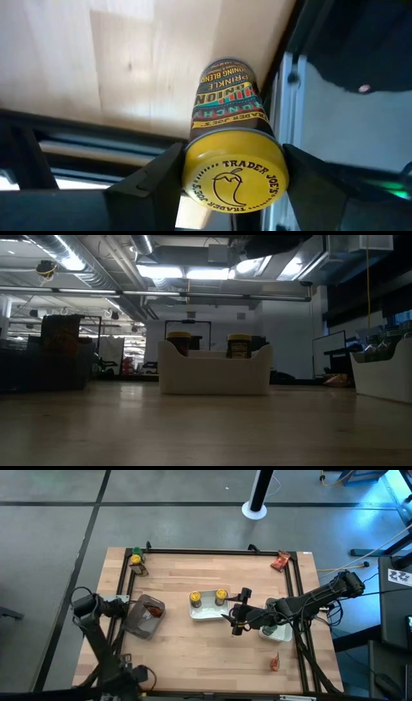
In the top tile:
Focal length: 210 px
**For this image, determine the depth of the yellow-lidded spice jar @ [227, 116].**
4.1 inches

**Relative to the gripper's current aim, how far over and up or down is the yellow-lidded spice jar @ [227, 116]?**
Left: 0.0 inches and up: 0.8 inches

